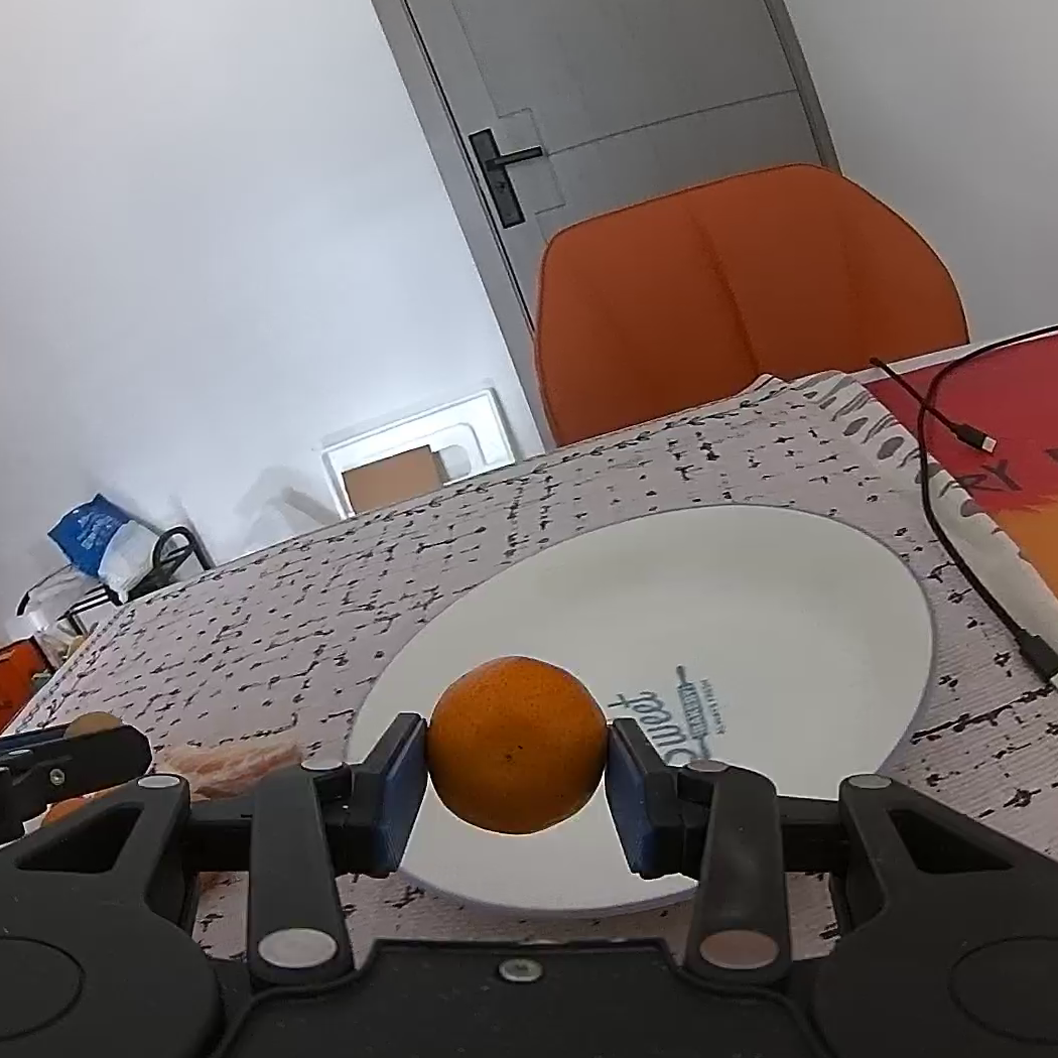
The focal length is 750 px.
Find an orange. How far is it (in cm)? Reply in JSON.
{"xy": [518, 735], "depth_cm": 11.9}
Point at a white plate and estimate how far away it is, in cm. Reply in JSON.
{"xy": [770, 640], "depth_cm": 27.0}
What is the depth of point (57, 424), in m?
1.851
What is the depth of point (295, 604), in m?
0.486
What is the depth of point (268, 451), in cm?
187.1
